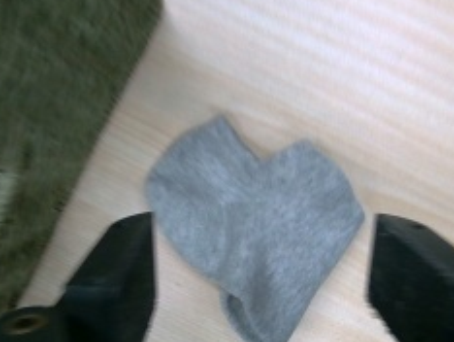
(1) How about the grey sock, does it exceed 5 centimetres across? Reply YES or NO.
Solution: YES.
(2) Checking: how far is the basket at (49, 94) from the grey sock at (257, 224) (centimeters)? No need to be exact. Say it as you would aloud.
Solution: Eleven centimetres.
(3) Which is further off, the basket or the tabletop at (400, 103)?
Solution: The tabletop.
